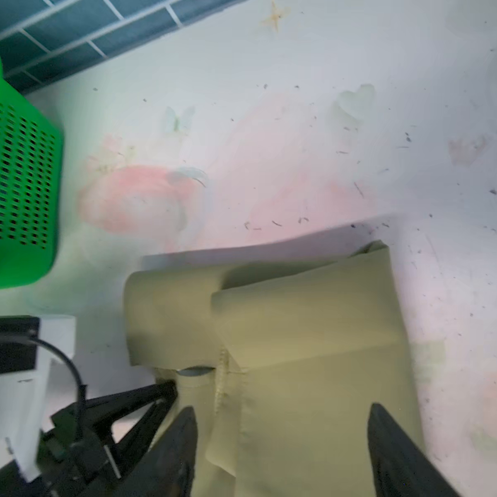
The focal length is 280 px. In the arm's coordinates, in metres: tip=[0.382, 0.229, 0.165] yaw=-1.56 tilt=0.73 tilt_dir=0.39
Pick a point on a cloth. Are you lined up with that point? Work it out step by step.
Cloth: at (303, 326)
Where the gripper would land, going straight down: (327, 361)
Offset right in the image: about -0.014 m
Offset up in the image: about 0.024 m
Image right, in the arm's axes = (cos(yaw), sin(yaw)) = (cos(-1.56), sin(-1.56)) = (0.011, -1.000)
Image up, in the arm's axes = (-sin(yaw), cos(yaw)) = (1.000, 0.011)
Move = offset right * image right + offset up * image up = -0.014 * (0.011, -1.000) + 0.024 * (1.000, 0.011) = (0.024, 0.014) m
New position = tip + move = (0.382, 0.229) + (0.024, 0.014) = (0.406, 0.243) m
Length of the move = sqrt(0.024^2 + 0.014^2) = 0.028 m
Lined up (within 0.02 m)? 0.028 >= 0.02, so no
